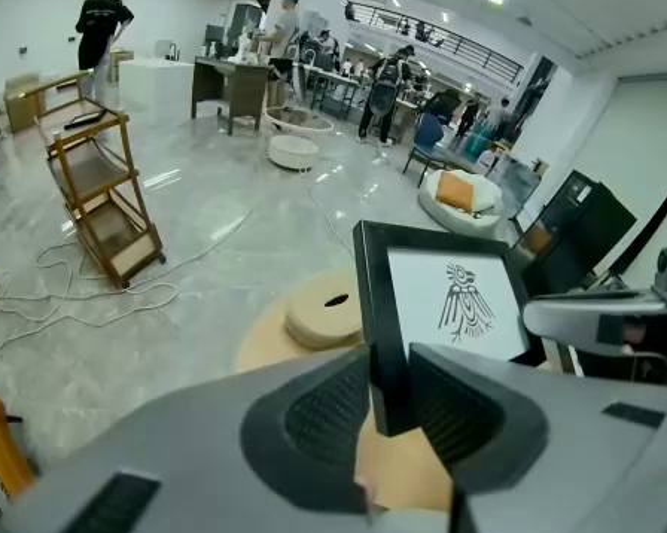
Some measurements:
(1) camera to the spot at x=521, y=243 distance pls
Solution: The z-distance from the camera to the spot at x=521, y=243 is 1.28 m.
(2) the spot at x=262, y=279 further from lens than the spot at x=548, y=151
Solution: no
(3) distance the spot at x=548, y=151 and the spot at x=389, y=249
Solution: The distance from the spot at x=548, y=151 to the spot at x=389, y=249 is 3.94 m.
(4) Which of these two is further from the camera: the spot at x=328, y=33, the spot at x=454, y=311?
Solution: Seen from the camera, of the spot at x=328, y=33 and the spot at x=454, y=311 the further one is the spot at x=328, y=33.
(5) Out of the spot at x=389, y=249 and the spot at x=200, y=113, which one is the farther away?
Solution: Of the two, the spot at x=389, y=249 and the spot at x=200, y=113, the farther is the spot at x=200, y=113.
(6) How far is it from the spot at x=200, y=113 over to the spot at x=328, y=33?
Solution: distance from the spot at x=200, y=113 to the spot at x=328, y=33 is roughly 4.28 m
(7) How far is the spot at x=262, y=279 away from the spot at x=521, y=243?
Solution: A string stretched from the spot at x=262, y=279 to the spot at x=521, y=243 would measure 1.74 m.
